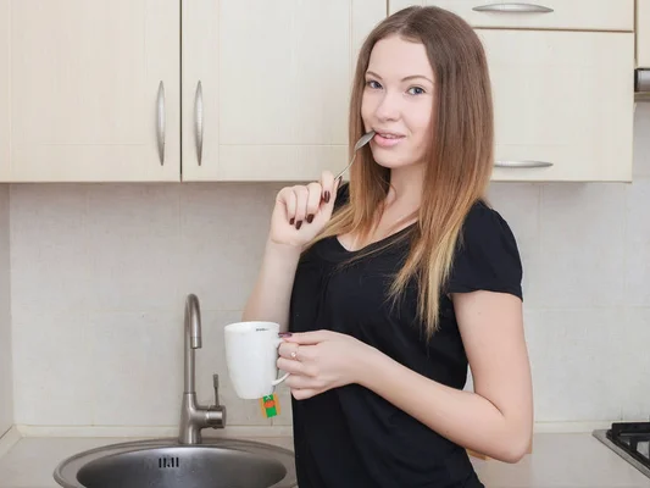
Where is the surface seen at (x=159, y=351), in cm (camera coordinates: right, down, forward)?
(-39, 26, 223)

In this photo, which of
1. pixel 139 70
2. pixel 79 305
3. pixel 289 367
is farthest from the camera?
pixel 79 305

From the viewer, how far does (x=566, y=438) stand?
7.33 ft

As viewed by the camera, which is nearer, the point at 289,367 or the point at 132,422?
the point at 289,367

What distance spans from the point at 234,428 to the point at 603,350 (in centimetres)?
91

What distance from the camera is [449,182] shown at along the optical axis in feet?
4.68

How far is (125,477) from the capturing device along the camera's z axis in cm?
206

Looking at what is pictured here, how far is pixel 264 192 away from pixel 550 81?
0.71 meters

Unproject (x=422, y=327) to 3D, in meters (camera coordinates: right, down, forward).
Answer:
(0.14, 0.12, 1.39)

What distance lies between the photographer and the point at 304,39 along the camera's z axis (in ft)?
6.12

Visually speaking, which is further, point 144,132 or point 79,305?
point 79,305

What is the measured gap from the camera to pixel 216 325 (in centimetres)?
223

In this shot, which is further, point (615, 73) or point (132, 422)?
point (132, 422)

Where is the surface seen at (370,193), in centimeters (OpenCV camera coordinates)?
(8, -8, 157)

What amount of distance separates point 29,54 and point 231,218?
0.61 metres

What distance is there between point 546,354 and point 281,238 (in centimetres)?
109

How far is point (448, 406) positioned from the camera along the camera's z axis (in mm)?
1341

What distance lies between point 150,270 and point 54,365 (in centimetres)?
32

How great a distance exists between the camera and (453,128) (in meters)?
1.42

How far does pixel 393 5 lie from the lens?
1.87 m

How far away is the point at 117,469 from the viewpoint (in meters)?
2.05

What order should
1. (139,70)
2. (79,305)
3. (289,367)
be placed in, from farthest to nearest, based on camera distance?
(79,305) > (139,70) > (289,367)

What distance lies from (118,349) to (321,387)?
3.32 ft
